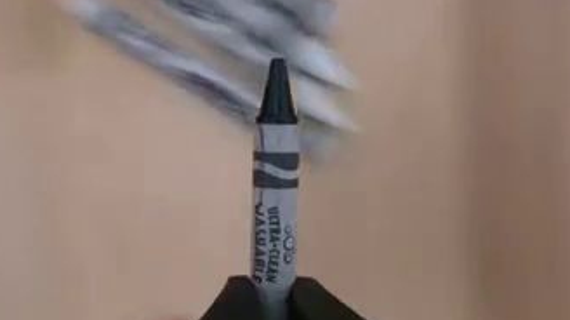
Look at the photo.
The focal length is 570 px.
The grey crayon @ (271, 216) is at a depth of 98 mm.
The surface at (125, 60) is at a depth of 161 mm.
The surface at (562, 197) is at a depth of 154 mm.
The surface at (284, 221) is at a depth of 98 mm.
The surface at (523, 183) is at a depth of 154 mm.
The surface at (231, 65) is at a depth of 154 mm.
